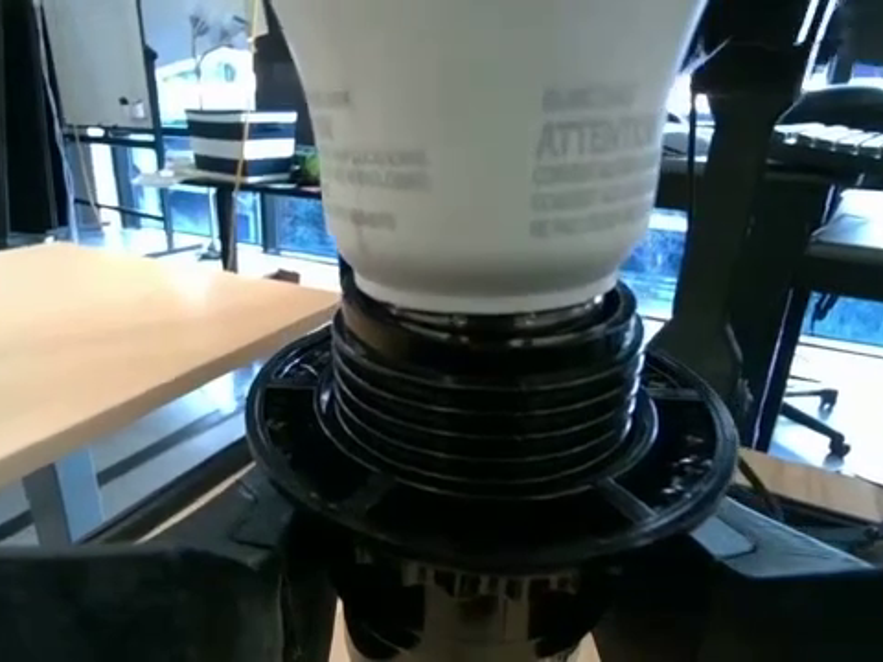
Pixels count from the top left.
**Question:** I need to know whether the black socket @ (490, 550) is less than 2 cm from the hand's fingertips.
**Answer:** no

